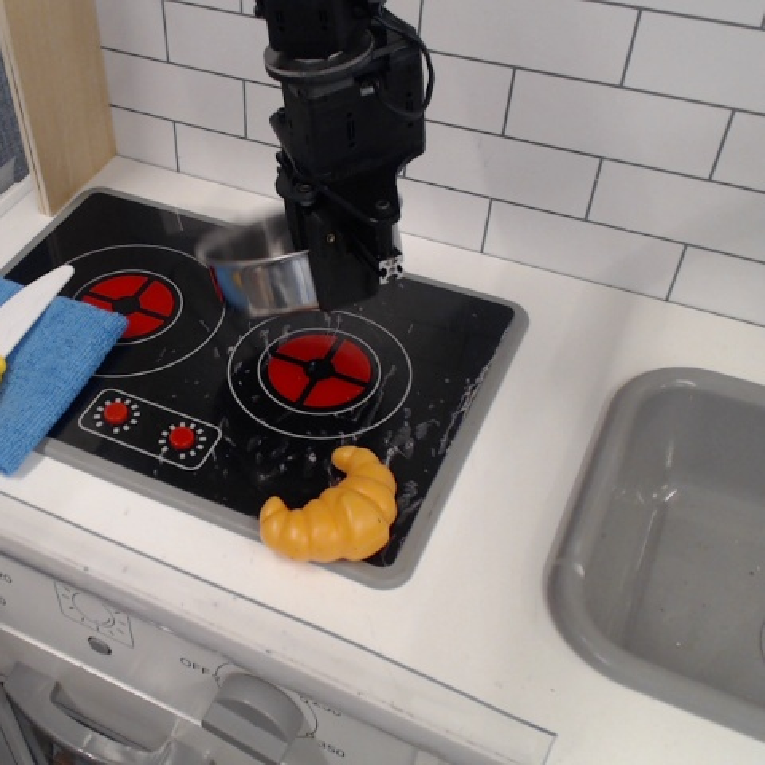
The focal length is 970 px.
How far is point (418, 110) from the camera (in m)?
0.366
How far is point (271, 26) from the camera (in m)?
0.341
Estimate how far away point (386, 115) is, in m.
0.362
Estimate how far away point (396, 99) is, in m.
0.359
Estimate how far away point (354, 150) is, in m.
0.366
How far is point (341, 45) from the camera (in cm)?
33.6
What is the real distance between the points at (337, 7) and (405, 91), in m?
0.046
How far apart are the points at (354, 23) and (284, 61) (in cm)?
2.8
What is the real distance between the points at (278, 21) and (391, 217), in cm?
7.9
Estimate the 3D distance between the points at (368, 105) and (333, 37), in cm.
3.2
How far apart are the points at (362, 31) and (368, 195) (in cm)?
5.9
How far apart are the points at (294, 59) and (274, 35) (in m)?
0.011
